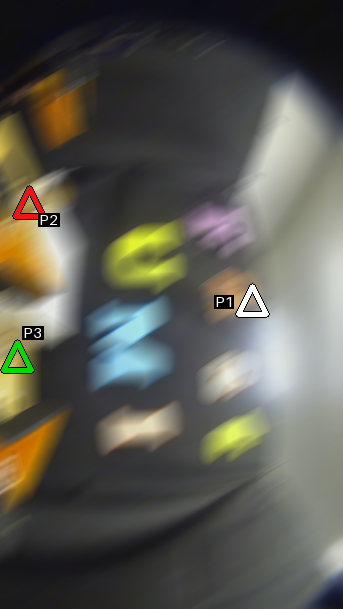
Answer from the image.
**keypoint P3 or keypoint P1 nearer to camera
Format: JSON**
{"answer": "keypoint P3"}

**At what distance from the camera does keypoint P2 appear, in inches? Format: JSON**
{"answer_in": 24.2}

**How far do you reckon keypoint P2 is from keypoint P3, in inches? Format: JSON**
{"answer_in": 24.0}

